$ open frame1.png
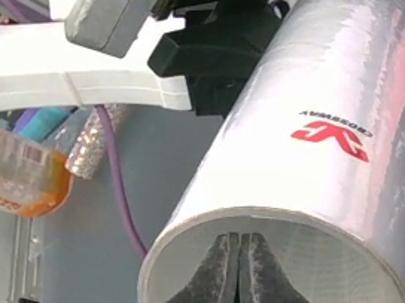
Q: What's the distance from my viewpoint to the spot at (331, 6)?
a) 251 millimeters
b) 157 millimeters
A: a
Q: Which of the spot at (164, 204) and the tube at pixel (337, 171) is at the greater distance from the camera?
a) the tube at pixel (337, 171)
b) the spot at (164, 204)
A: b
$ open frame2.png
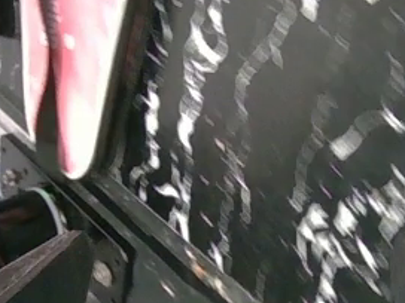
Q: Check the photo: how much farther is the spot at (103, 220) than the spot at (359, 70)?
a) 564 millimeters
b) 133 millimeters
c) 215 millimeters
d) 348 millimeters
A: c
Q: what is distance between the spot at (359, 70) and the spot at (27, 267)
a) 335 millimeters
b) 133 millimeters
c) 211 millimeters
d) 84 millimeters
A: c
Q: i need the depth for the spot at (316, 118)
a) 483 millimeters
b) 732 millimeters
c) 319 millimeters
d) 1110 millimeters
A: c
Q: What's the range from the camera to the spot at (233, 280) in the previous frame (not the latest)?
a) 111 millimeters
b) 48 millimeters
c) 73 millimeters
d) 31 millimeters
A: a
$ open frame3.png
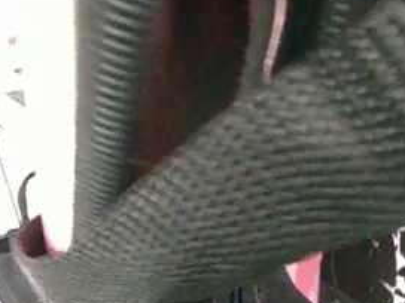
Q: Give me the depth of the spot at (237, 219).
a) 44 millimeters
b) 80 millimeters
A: b
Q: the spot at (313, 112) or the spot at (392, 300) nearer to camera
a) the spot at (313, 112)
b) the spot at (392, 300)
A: a
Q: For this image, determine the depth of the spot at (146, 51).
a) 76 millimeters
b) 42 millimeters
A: a
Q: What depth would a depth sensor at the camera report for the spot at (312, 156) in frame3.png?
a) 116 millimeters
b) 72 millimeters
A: b
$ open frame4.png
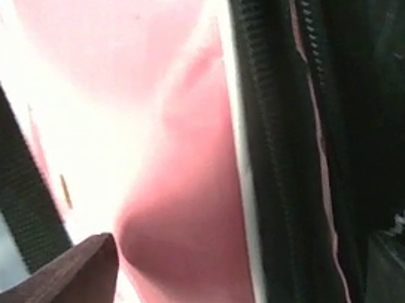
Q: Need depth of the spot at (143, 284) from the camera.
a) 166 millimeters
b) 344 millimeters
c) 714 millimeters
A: a
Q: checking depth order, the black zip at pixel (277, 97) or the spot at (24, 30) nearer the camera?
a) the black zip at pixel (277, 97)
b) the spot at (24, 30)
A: a
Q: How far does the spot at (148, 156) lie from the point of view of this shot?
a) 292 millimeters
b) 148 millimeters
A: b
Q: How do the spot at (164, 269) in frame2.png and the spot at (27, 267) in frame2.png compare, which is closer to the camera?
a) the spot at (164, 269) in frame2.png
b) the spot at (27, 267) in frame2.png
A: b
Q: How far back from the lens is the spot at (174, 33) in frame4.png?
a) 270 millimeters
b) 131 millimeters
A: b
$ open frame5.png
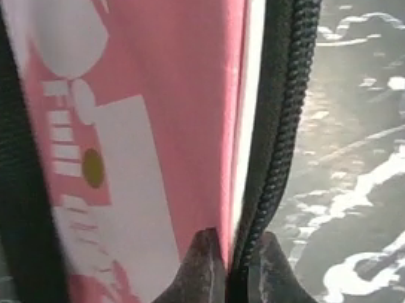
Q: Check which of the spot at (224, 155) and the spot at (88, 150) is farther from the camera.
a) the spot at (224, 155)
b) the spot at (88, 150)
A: b
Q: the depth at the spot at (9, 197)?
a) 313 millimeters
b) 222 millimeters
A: b
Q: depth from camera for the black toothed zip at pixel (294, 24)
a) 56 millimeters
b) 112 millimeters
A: b
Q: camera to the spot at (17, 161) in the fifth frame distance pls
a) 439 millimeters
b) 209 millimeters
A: b
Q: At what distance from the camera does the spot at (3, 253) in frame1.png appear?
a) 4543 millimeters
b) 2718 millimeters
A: b
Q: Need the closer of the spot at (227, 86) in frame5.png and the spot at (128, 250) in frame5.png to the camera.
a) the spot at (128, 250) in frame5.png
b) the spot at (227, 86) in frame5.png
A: b
